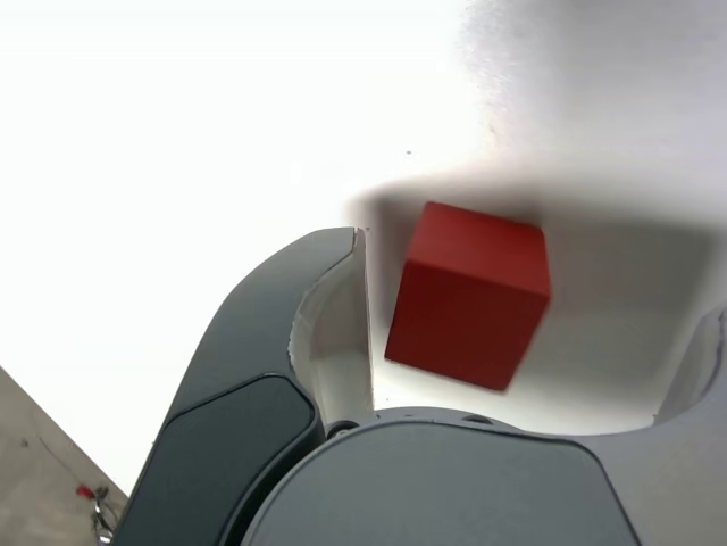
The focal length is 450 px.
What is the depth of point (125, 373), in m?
0.267
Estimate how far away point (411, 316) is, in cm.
12.6
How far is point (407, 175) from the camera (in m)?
0.151
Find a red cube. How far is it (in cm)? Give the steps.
Position in the image: (473, 298)
Edges: (401, 279), (541, 314)
Apparent size = sqrt((541 - 401)^2 + (314 - 279)^2) = 144 px
True size ≈ 3.8 cm
Depth = focal length * true size / apparent size = 450 * 3.8 / 144 = 11.9 cm
